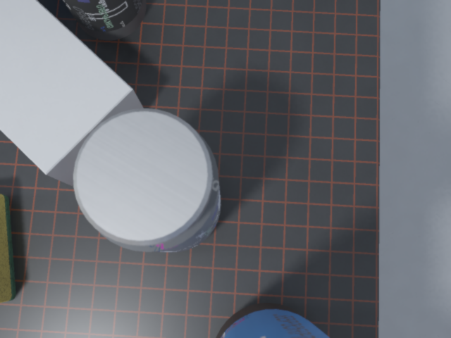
The estimated depth of the point at (x=89, y=151) from the camera is 211 mm.
The distance from the camera to the point at (x=132, y=15) is 349 mm.
Along the camera's viewing axis, the jar @ (x=148, y=182) is 209 mm out.
In this image, the depth of the point at (x=98, y=39) is roughly 368 mm.
Along the depth axis, the point at (x=58, y=2) lies beyond the point at (x=10, y=134) by 72 mm.
From the lens, the point at (x=388, y=30) is about 1070 mm away.
